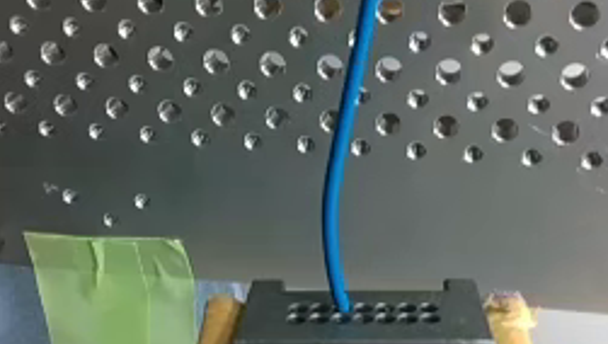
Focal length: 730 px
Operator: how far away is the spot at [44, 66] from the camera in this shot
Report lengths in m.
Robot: around 0.272 meters
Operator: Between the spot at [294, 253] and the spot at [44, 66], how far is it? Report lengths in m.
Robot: around 0.114 meters
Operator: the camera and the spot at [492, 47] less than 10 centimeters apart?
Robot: no
